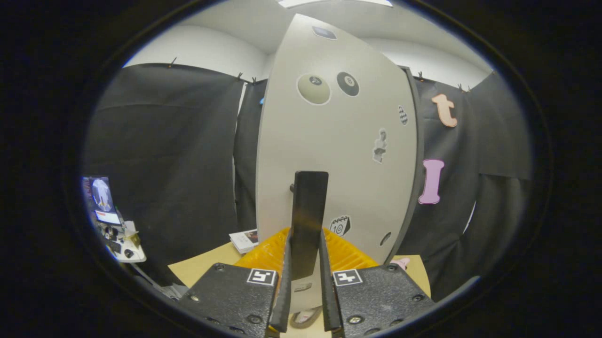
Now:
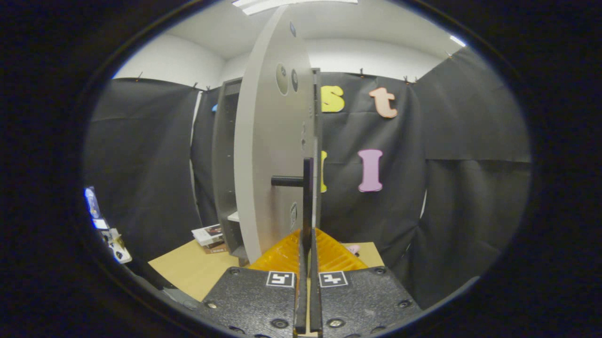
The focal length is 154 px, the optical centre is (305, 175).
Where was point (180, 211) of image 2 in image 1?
[216, 209]
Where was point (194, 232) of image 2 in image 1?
[232, 236]
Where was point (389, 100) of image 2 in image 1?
[450, 108]
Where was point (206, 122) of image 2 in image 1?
[252, 115]
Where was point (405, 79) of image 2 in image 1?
[459, 87]
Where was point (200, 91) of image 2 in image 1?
[245, 82]
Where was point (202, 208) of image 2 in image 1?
[241, 208]
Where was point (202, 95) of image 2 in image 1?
[248, 87]
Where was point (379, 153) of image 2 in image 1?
[441, 164]
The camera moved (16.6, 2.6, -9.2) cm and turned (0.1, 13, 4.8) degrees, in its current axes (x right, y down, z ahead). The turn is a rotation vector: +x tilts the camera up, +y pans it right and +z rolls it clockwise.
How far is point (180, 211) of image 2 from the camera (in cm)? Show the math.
Same point in image 1: (216, 209)
Lens distortion: too large to triangulate
Depth by eye ≈ 91.3 cm
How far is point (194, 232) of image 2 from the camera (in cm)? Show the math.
Same point in image 1: (232, 236)
Lens distortion: too large to triangulate
Depth by eye ≈ 66.6 cm
